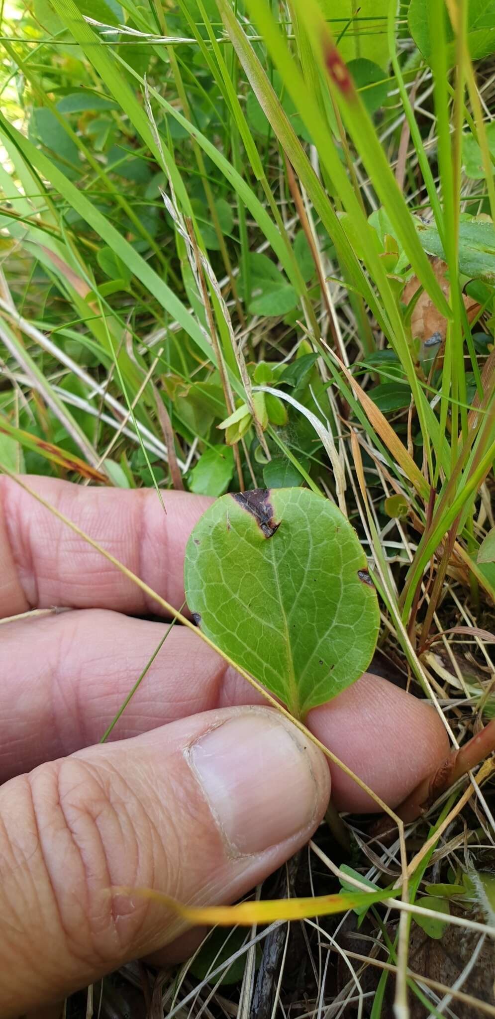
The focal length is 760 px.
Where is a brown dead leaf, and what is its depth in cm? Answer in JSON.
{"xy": [428, 309], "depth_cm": 12.1}
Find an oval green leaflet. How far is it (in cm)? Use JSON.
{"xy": [284, 592], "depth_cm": 10.7}
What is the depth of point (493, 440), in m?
0.086
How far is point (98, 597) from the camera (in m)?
0.156
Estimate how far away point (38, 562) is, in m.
0.158
